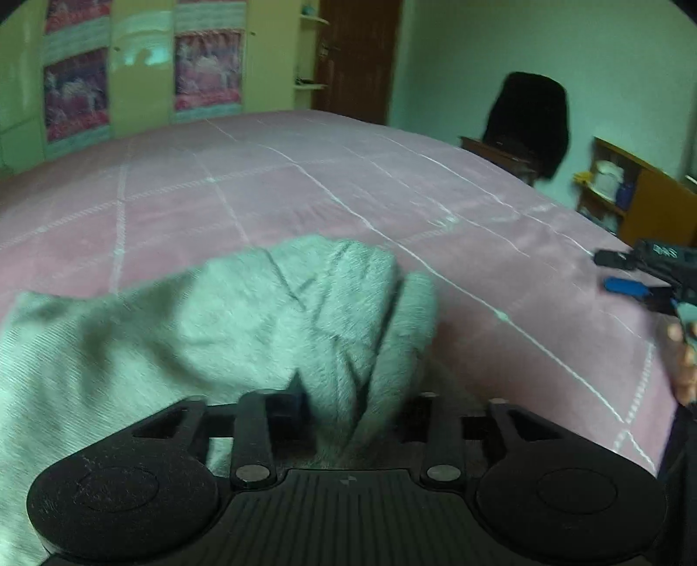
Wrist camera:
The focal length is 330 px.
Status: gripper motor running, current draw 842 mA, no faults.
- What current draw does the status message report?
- The reported current draw is 842 mA.
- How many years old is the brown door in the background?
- I can't tell the door's age from the photo.
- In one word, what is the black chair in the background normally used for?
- Sitting
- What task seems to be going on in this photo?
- Handling or folding a grey-green cloth
- Which is nearer to us in this shot, the spot at pixel <266, 86> or the spot at pixel <106, 192>?
- the spot at pixel <106, 192>
- How far does the camera sit from the spot at pixel <218, 46>? No need to be exact.
- 4 ft
- From where the camera is, is the pink bedspread at <305, 192> the more distant one compared to the spot at pixel <487, 118>? Yes or no?
- no
- From where this photo was taken, how far away is the spot at pixel <526, 111>? No need to be exact.
- 5 ft
